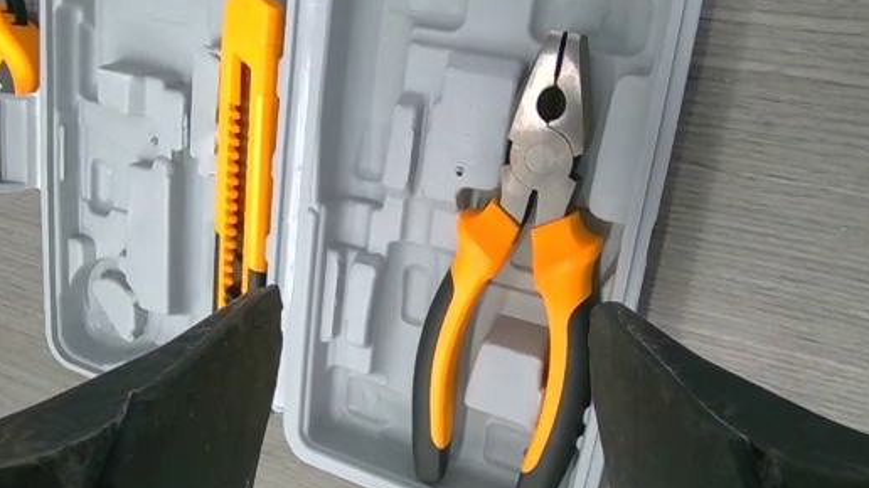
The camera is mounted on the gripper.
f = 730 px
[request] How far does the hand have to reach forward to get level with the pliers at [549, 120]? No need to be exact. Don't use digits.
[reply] Eighty-six millimetres.
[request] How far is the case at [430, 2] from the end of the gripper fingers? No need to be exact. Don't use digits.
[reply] One hundred thirty-two millimetres.
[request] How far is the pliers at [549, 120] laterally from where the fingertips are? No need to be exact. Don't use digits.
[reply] Right thirty-four millimetres.
